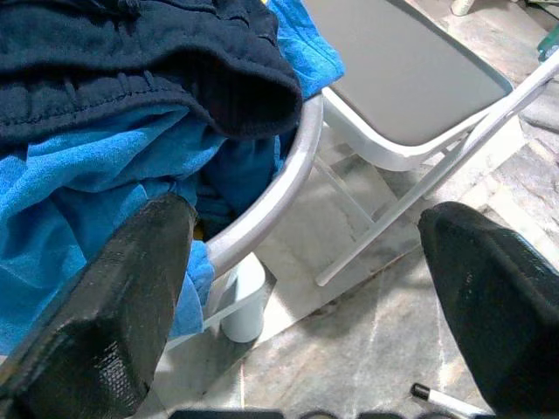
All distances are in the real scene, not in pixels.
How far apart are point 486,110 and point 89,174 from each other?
60.3 cm

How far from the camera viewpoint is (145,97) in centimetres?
13.7

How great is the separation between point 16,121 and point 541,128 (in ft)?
4.94

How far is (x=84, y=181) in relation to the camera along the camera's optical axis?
0.13 metres

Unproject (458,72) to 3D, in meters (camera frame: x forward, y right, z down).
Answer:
(0.602, 0.304, -0.236)

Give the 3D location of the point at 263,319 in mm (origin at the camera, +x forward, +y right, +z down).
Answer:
(731, -43, 234)

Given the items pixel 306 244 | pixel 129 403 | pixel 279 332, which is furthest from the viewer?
pixel 306 244

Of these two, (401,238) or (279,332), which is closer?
(279,332)

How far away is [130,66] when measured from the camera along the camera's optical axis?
0.451ft

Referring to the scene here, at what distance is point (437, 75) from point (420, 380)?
2.007 ft

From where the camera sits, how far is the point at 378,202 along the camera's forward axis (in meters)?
0.94

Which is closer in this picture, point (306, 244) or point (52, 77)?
point (52, 77)

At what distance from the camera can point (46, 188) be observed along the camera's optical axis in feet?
0.39

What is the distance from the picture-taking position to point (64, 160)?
0.12 metres

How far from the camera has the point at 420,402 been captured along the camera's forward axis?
72.3 centimetres

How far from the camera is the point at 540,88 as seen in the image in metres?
0.52

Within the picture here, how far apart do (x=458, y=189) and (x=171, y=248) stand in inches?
41.61

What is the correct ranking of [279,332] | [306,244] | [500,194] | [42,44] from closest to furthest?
[42,44]
[279,332]
[306,244]
[500,194]

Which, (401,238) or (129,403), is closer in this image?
(129,403)

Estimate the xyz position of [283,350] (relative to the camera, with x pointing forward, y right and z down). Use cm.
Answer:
(73.3, -0.1, 30.1)

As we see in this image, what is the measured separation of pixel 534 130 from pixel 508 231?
1424mm

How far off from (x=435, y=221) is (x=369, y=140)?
388 millimetres

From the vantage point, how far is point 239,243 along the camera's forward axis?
0.572 feet
